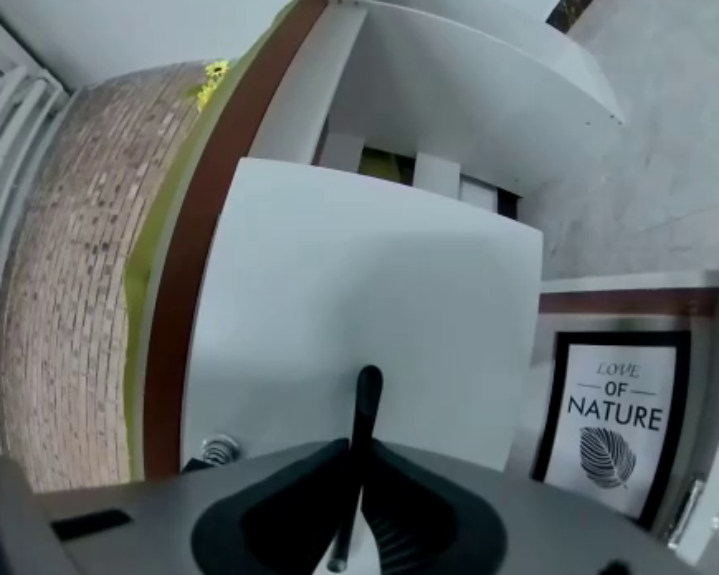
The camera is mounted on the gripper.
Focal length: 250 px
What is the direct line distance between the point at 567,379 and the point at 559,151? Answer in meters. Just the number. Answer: 0.68
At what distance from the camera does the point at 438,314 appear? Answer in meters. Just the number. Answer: 0.11
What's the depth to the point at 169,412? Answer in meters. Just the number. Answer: 0.19
